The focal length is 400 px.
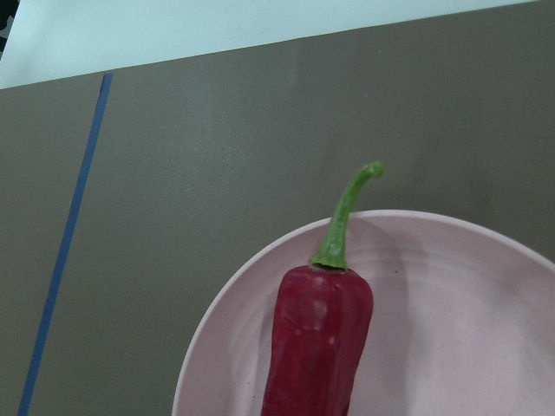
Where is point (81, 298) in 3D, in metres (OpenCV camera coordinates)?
(-0.142, 0.064, 0.290)

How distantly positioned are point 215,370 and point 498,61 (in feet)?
0.714

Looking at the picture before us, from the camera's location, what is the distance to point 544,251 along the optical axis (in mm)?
178

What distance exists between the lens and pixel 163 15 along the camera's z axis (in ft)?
1.558

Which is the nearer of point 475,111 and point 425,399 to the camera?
point 425,399

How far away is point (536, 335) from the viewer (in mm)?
163

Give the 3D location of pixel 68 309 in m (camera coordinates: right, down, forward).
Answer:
(-0.152, 0.073, 0.293)

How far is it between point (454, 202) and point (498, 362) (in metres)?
0.075

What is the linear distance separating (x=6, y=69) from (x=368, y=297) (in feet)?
2.156

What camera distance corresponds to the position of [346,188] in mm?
204

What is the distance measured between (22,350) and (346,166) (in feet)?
0.908

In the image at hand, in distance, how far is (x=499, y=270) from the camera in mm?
167

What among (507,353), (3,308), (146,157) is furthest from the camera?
(3,308)

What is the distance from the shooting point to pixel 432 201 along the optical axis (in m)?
0.204

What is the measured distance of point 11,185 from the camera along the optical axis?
36.1cm

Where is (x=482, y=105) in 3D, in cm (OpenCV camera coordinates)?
(10.5, -5.4, 20.6)

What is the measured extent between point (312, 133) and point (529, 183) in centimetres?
11.7

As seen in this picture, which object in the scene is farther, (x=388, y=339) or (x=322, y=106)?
(x=322, y=106)

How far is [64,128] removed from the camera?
1.144ft

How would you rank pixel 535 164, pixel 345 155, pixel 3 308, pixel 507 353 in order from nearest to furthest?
pixel 507 353, pixel 535 164, pixel 345 155, pixel 3 308

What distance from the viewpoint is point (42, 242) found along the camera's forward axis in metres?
0.324

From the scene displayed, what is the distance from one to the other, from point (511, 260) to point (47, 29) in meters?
0.654

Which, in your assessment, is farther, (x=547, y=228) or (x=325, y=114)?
(x=325, y=114)
